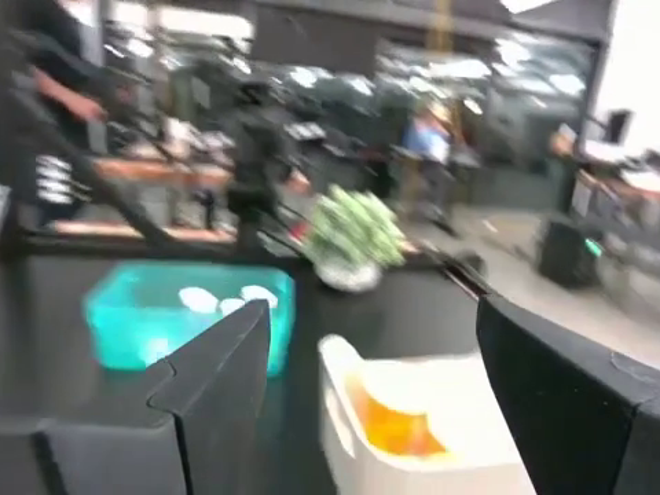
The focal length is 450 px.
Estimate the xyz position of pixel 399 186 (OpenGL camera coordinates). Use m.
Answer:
(0.762, 0.667, -4.858)

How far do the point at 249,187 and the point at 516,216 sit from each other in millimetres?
4769

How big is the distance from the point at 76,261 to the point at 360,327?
446mm

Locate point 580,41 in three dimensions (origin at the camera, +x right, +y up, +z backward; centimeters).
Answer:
(257.4, 210.6, -445.2)

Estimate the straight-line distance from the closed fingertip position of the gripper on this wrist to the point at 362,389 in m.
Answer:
0.253

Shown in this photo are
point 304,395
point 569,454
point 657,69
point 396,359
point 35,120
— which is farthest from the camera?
point 657,69

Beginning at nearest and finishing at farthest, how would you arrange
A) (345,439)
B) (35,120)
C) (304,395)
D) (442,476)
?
(442,476) → (345,439) → (304,395) → (35,120)

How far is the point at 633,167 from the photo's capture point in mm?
3592

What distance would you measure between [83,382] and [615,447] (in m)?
0.434

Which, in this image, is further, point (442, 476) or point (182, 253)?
point (182, 253)

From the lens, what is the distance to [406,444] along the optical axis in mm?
314

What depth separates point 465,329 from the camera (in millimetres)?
587

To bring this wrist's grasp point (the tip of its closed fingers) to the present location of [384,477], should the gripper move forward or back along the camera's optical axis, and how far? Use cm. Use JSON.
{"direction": "forward", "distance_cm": 12.6}

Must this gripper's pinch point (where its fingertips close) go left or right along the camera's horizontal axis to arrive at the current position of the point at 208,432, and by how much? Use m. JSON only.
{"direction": "left", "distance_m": 0.032}

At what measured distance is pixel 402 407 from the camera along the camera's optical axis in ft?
1.006

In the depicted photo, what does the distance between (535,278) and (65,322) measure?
3.845 meters

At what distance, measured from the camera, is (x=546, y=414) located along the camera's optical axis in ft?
0.254

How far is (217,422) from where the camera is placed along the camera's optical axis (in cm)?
7.1

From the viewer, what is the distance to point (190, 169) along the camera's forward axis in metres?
1.829

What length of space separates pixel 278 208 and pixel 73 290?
1.077 ft

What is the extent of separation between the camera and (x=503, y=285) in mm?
3529

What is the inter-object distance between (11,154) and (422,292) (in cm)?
65.5

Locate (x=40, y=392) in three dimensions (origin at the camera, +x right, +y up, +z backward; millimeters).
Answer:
(-244, -123, -380)

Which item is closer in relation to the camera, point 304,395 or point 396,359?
point 304,395

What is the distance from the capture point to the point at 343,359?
348mm

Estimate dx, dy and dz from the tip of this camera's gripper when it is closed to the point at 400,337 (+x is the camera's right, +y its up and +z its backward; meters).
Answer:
(0.074, -0.092, -0.437)

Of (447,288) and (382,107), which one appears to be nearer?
(447,288)
